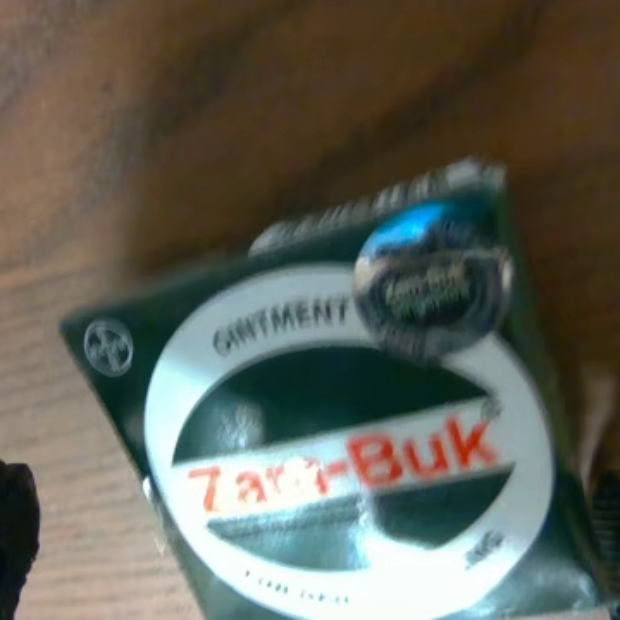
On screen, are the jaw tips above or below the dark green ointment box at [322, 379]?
Below.
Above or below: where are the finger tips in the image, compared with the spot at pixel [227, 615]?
Above.
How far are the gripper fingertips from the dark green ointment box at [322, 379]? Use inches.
1.4 inches.
